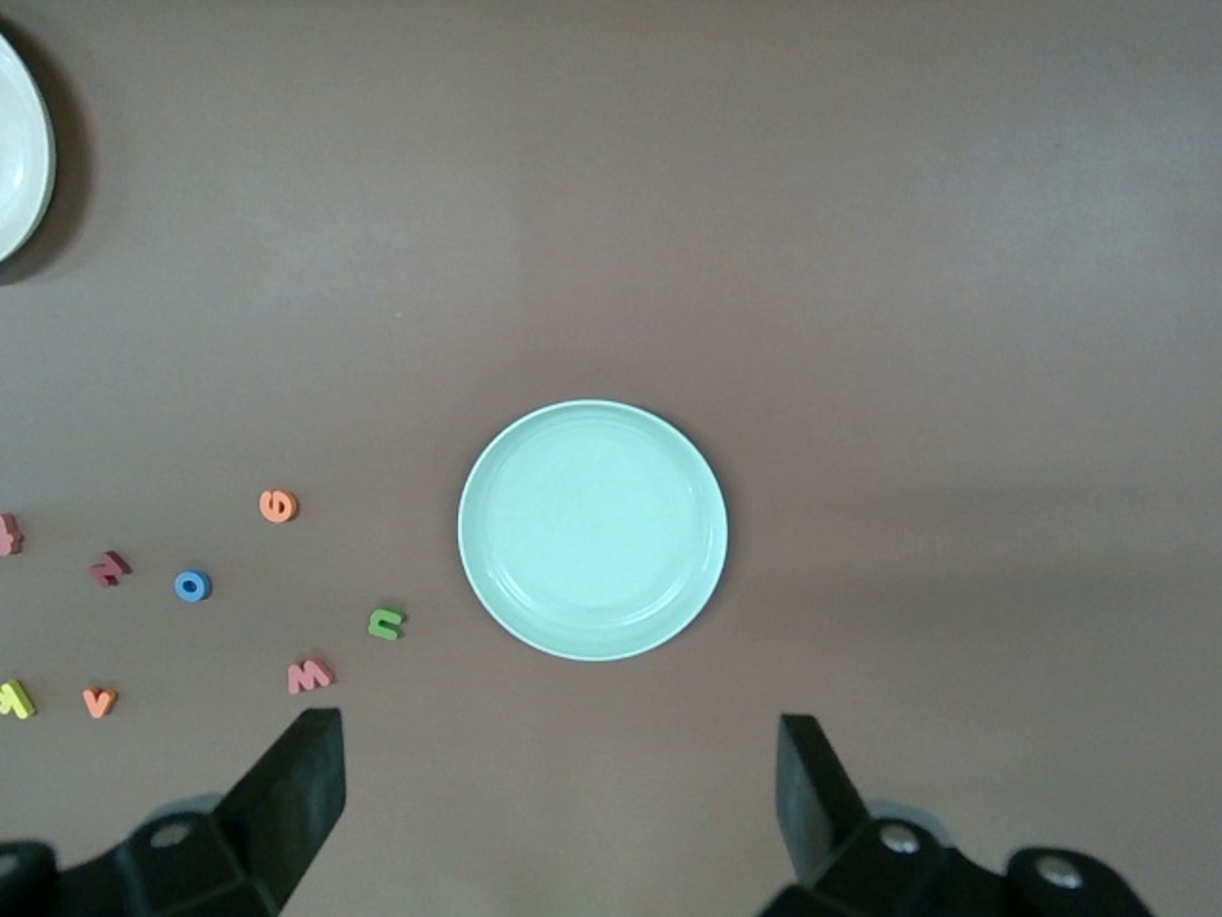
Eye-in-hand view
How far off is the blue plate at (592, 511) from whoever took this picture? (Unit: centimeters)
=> around 56.2 cm
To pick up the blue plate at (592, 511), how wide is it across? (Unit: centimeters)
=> around 19.8 cm
